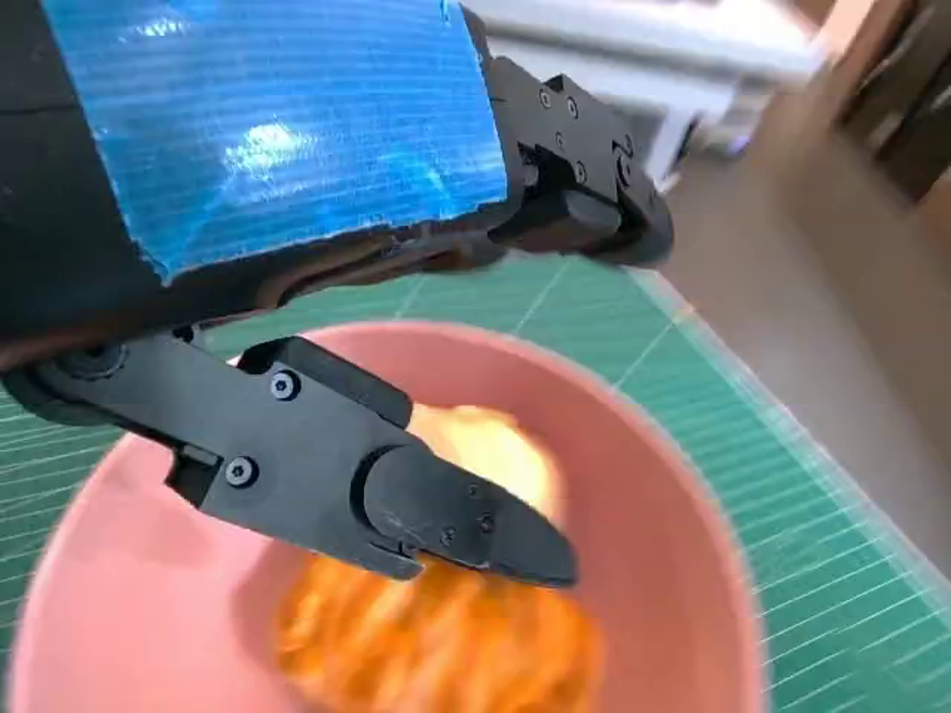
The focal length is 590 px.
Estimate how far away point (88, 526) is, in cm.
15.4
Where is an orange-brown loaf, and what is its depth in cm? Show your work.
Location: (439, 640)
Endpoints: (275, 635), (599, 635)
Size in the image = 599 - 275 = 324 px
Physical size ~ 10.4 cm
Depth = focal length * physical size / size in the image = 590 * 10.4 / 324 = 18.9 cm
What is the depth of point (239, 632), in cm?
19.0
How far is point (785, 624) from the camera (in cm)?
26.7
